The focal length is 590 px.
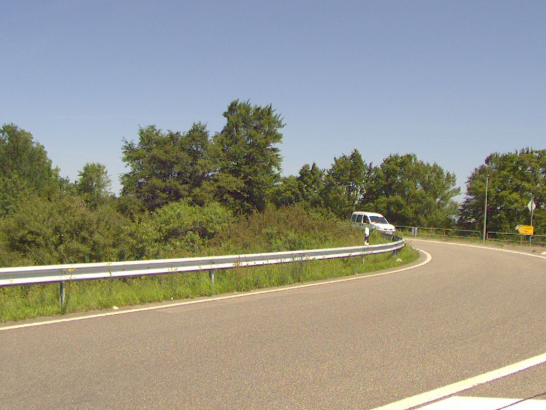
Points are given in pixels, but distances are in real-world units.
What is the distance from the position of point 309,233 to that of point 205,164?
18683 mm

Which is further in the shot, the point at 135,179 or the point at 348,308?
the point at 135,179

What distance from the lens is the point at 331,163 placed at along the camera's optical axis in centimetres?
7148

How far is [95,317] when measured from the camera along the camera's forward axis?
28.2 ft

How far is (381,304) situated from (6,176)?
37.8 metres

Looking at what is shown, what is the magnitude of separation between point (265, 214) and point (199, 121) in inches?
608

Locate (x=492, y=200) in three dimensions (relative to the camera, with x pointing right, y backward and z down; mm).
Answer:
(21043, -60703, -371)

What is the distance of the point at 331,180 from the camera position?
7124 centimetres

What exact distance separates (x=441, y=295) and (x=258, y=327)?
4978 mm

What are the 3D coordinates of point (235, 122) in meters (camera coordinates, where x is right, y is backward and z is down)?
(-2.97, -45.67, -6.14)

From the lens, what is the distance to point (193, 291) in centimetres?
1187

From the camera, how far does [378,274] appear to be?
15912 mm

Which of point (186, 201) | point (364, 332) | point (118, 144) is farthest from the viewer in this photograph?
point (118, 144)

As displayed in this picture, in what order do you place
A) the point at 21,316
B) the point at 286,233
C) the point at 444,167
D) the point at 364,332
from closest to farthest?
the point at 364,332 → the point at 21,316 → the point at 286,233 → the point at 444,167

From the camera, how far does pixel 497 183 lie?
196ft

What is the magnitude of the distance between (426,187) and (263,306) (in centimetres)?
5734

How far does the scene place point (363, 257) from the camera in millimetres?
19414

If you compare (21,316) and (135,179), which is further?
(135,179)

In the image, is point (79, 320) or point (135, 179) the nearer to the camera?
point (79, 320)

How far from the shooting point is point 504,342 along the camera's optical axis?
7.63 metres

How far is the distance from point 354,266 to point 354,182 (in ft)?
177

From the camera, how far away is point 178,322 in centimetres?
828

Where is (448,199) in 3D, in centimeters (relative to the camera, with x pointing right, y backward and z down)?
(1914, -6863, -48)
